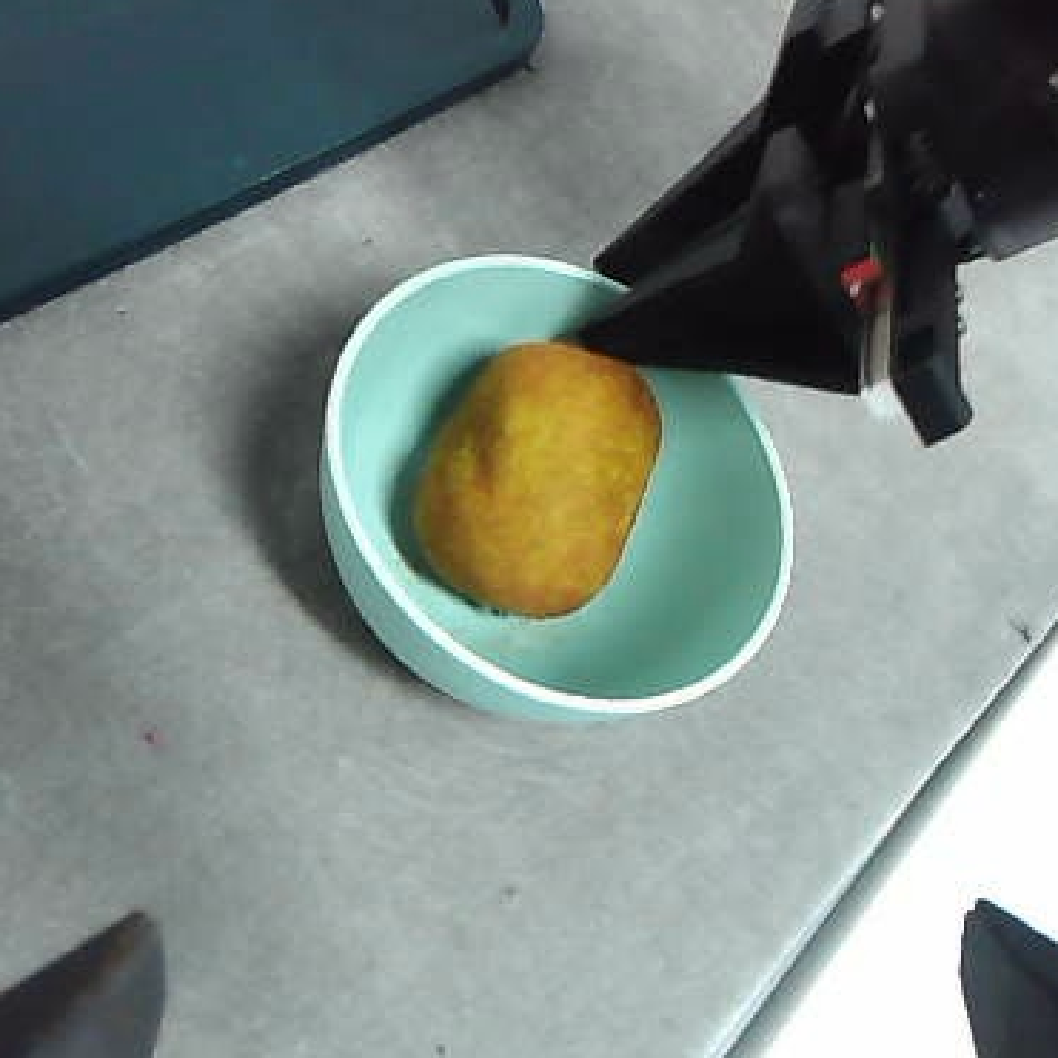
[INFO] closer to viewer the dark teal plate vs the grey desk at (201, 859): grey desk
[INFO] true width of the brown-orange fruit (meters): 0.055
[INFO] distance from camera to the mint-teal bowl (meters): 0.333
